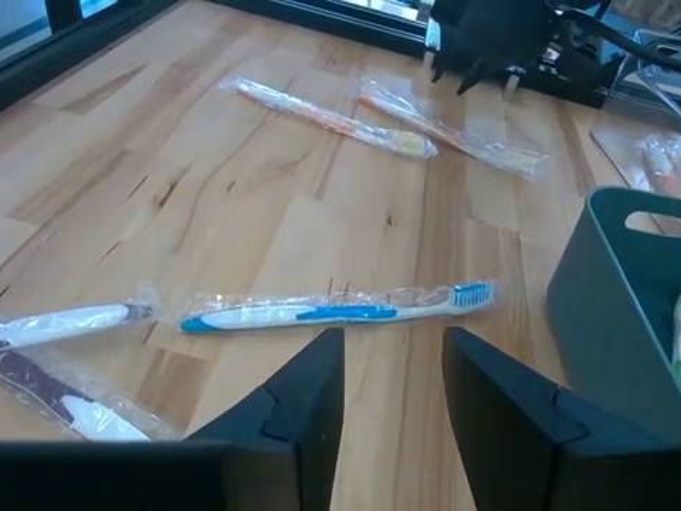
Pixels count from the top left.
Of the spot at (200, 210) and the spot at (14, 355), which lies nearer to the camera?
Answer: the spot at (14, 355)
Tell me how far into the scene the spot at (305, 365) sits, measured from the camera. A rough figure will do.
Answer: about 8cm
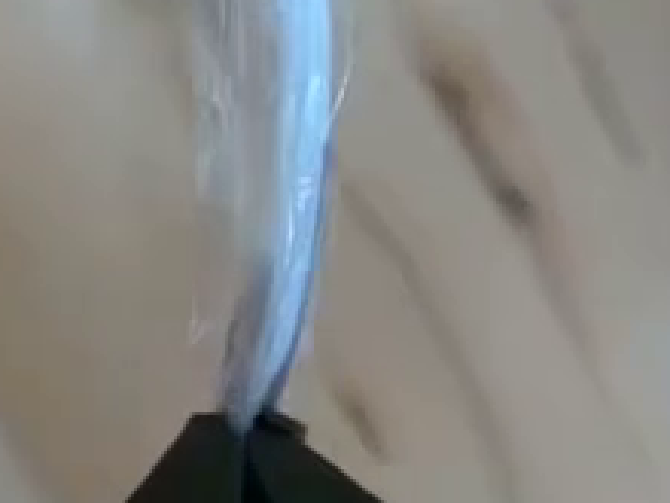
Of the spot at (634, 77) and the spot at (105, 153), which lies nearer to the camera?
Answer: the spot at (105, 153)
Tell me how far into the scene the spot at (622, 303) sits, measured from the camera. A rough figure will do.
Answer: about 16cm
